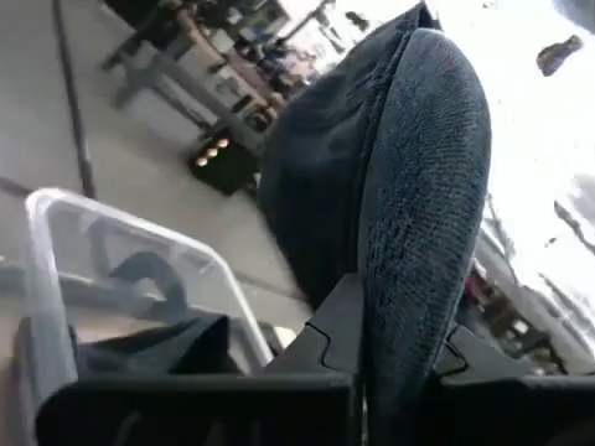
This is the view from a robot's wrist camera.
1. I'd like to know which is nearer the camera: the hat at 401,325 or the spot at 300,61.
The hat at 401,325.
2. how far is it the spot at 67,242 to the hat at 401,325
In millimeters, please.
293 mm.
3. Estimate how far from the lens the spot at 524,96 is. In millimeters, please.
3291 mm.
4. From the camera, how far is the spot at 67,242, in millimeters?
303 mm.
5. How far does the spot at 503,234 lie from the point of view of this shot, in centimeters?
344.5 cm.
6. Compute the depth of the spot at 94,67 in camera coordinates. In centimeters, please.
339.5 cm.
